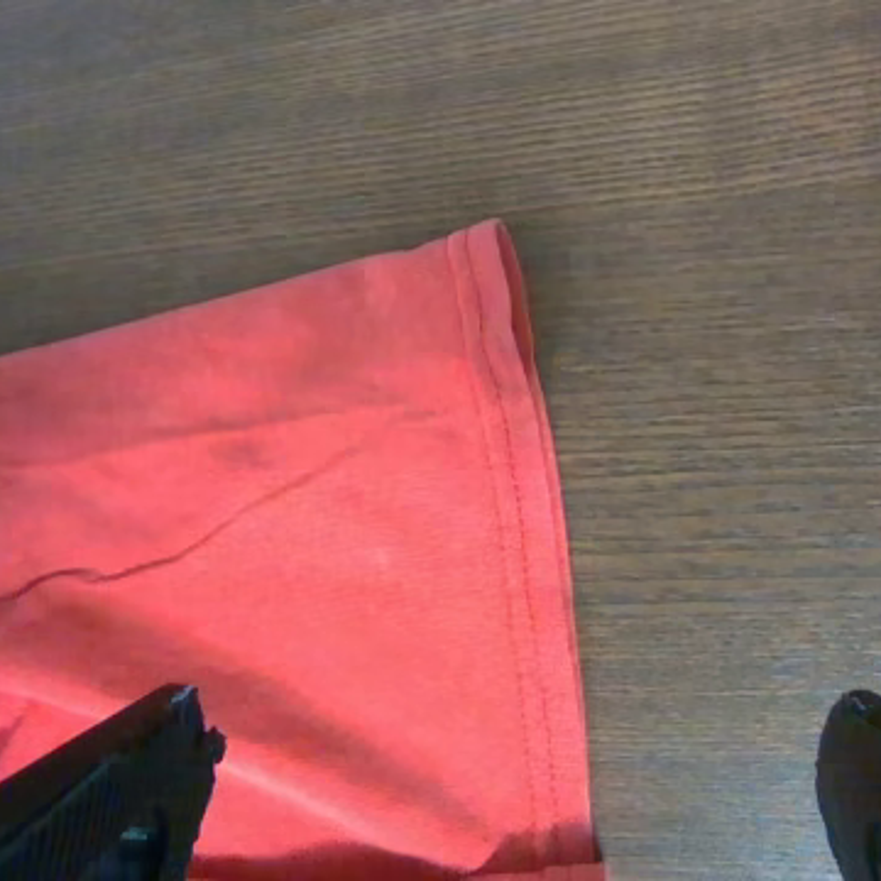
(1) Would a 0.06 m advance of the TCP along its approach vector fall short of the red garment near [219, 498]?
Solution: yes
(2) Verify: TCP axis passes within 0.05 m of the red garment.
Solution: no
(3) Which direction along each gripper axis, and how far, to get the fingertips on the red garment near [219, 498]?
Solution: left 0.081 m, down 0.033 m, forward 0.118 m
